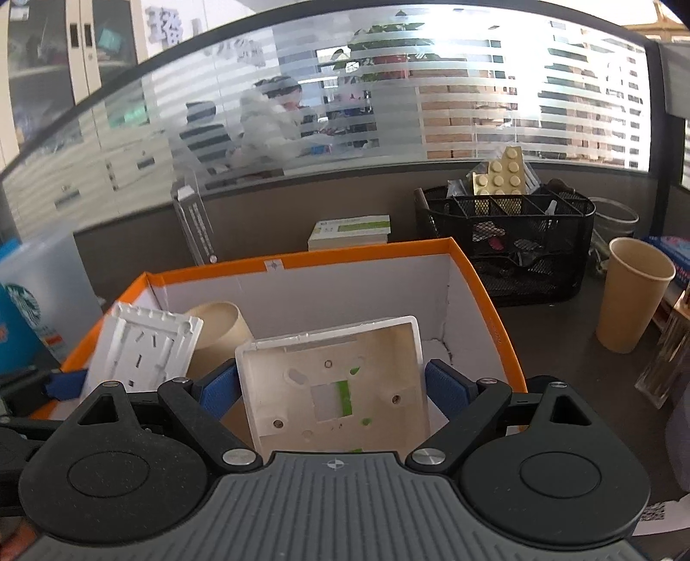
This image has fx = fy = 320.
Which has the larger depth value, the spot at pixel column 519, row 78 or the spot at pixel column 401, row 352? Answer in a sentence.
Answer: I think the spot at pixel column 519, row 78.
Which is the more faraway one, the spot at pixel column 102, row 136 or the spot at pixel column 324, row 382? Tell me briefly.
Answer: Looks like the spot at pixel column 102, row 136.
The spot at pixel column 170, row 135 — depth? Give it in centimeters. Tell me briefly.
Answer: Somewhere near 36.6 centimeters.
